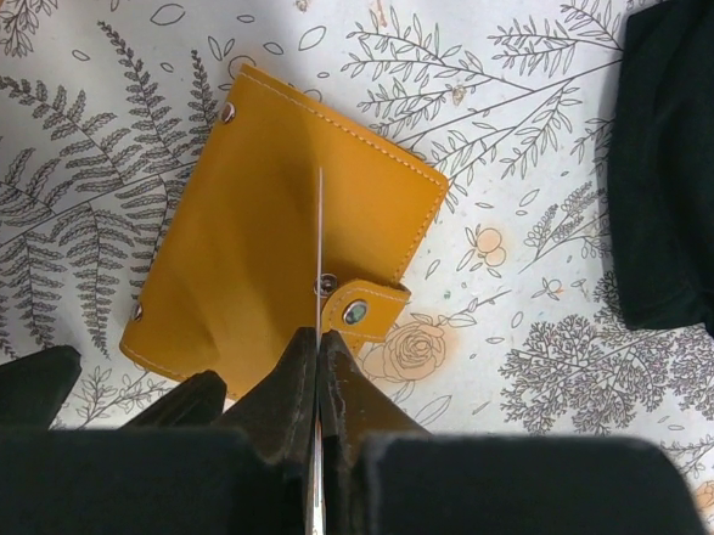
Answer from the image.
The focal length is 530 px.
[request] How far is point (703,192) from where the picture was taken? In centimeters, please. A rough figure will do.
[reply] 19 cm or so.
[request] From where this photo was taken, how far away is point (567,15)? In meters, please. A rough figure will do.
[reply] It's 0.19 m away.
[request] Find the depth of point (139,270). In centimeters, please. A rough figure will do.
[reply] Roughly 18 cm.
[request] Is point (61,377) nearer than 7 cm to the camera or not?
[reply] No.
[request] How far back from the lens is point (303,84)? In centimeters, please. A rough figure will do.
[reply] 17 cm from the camera.
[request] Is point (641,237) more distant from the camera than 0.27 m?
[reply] No.
